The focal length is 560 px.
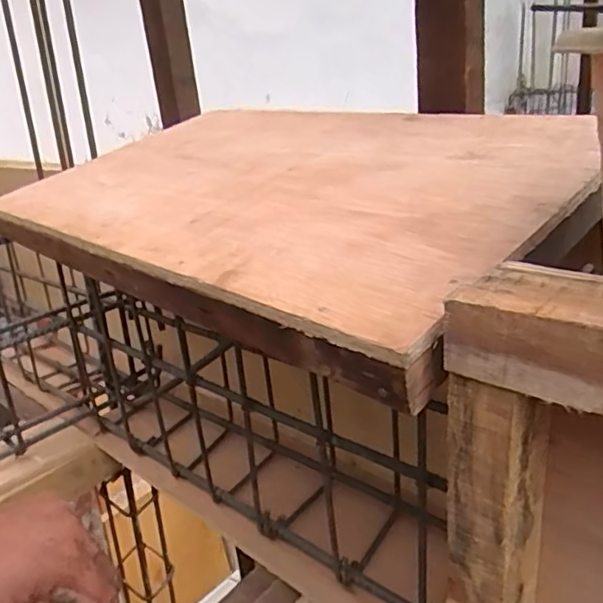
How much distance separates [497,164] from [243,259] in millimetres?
241

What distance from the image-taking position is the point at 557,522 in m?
0.35

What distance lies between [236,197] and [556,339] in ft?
1.20

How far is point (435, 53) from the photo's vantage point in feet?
2.38

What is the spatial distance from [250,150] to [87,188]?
21.8 cm

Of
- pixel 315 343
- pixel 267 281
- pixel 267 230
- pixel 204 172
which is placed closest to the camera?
pixel 315 343

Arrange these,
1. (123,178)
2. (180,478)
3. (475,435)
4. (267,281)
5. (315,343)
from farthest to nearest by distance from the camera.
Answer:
1. (180,478)
2. (123,178)
3. (267,281)
4. (315,343)
5. (475,435)

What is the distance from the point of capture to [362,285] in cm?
36.3

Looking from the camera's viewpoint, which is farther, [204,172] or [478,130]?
[204,172]

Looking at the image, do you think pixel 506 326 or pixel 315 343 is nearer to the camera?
pixel 506 326

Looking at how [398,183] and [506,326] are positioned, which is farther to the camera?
[398,183]

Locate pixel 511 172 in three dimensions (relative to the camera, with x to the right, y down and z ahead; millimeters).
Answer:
(177, -109, 470)

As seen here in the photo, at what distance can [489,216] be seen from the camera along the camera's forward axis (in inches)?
16.12

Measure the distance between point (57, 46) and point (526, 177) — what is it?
0.74m

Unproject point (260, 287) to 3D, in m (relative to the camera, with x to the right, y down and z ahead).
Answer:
(-0.028, -0.010, 0.385)

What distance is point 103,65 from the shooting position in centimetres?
166.3

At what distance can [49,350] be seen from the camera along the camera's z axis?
123.5 cm

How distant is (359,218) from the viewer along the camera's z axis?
454 mm

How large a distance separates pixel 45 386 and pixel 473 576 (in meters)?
0.90

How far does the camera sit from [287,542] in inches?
26.18

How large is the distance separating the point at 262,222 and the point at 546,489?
29.2 cm

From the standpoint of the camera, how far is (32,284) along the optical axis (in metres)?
1.22

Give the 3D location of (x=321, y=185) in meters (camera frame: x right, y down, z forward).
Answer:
(0.019, -0.111, 0.531)
